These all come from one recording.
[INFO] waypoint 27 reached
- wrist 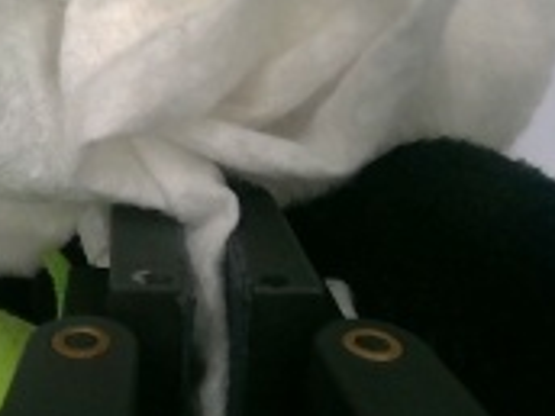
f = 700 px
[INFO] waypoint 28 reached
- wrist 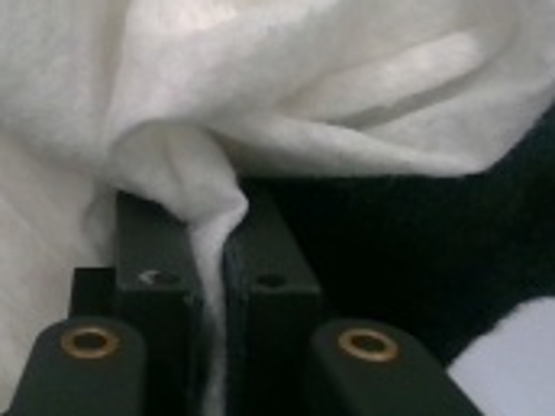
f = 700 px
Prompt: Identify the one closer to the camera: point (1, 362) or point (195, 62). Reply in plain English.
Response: Point (195, 62) sits closer.

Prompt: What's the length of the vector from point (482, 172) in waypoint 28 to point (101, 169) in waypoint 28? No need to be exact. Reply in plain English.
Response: Around 0.05 m.

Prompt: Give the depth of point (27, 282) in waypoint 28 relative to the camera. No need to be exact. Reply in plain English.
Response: About 0.11 m.

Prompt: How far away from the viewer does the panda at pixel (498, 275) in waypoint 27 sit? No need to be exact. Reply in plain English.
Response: The depth is 0.10 m.

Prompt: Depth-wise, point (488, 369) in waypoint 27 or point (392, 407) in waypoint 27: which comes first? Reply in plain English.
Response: Point (392, 407) in waypoint 27, I think.

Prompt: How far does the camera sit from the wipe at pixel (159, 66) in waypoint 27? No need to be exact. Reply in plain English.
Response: Maybe 0.09 m.

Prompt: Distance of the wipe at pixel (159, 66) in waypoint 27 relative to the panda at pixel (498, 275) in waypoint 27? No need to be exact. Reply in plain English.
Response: They're about 0.05 m apart.

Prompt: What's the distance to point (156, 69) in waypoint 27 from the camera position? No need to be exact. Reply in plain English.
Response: 0.09 m or so.

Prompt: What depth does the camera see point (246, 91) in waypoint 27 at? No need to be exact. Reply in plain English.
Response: 0.10 m from the camera.

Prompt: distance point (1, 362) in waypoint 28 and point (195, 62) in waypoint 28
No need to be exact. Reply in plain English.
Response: I'd say 0.06 m.

